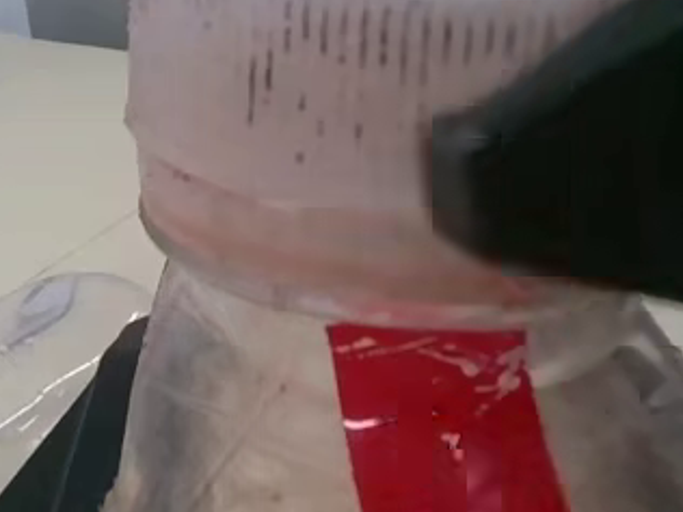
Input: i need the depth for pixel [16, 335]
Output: 23.9cm.
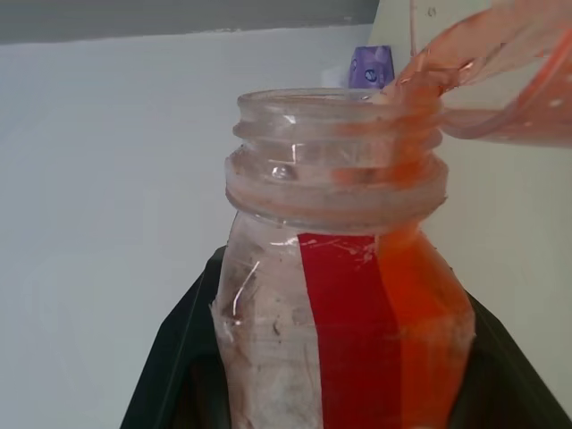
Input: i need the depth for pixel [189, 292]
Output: 7.4cm.
